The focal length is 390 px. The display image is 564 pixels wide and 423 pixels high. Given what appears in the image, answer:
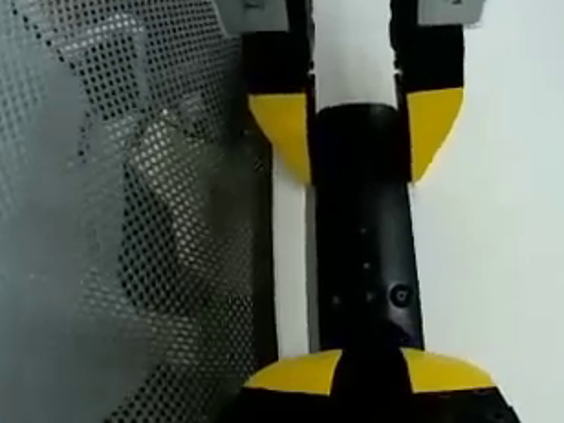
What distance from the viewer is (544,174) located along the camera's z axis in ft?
0.498

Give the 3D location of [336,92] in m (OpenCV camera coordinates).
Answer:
(0.027, -0.062, 0.193)

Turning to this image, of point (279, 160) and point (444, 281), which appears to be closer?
point (444, 281)

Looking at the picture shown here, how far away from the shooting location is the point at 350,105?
6.80 inches

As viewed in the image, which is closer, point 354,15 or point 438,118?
point 438,118

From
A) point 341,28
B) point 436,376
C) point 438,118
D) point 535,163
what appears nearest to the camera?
point 436,376

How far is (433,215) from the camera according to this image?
0.160 metres

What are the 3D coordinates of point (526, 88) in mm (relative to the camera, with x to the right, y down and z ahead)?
(130, -66, 170)

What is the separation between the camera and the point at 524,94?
0.169 m

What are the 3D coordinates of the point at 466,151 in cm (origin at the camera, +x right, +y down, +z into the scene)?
(8.7, -2.8, 16.6)

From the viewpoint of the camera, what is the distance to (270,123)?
0.144 m

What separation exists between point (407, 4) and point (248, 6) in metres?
0.052

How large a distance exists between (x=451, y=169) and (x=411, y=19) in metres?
0.080

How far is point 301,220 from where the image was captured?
0.172 m

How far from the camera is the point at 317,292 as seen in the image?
0.150 m

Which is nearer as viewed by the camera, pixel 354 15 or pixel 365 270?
pixel 365 270

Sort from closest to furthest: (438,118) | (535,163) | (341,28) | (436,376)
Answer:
(436,376)
(438,118)
(535,163)
(341,28)

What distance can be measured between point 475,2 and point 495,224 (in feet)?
0.318

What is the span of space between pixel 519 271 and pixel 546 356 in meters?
0.040

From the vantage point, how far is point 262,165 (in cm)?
19.1

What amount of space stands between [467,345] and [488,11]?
20.0 cm

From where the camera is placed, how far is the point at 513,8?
192 millimetres

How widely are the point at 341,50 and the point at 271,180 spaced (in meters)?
0.085
